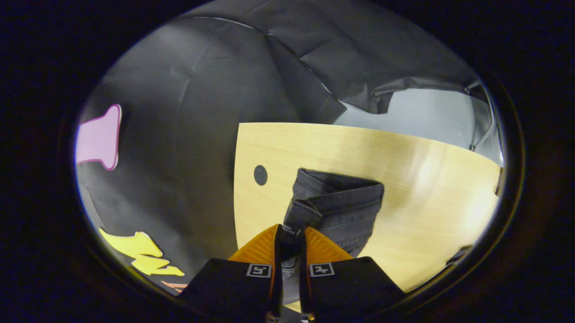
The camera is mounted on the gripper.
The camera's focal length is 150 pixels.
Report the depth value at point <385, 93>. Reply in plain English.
That's 25.9 inches.
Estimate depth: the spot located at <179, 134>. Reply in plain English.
11.4 inches.
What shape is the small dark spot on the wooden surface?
Round or oval
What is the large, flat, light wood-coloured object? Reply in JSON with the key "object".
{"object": "table"}
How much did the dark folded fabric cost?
The photo doesn't show a price, so I can't tell what it cost.
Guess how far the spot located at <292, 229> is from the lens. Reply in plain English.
Approximately 4.6 inches.
